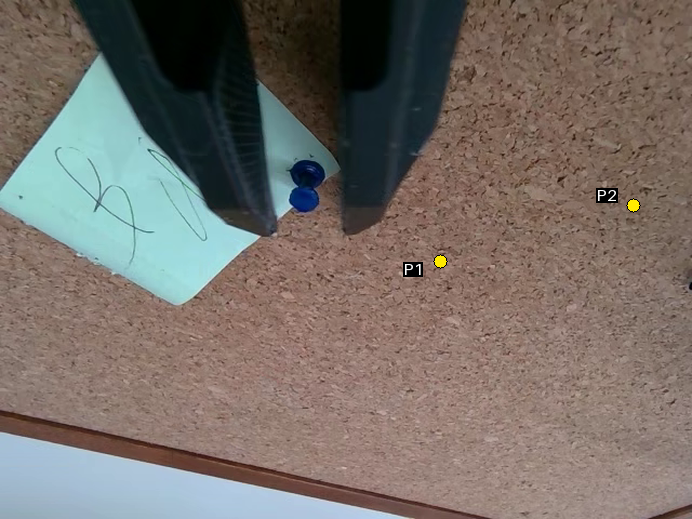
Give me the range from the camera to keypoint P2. Maybe 4.1 inches.
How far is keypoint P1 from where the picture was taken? Roughly 4.7 inches from the viewpoint.
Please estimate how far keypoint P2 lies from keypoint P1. roughly 2.0 inches
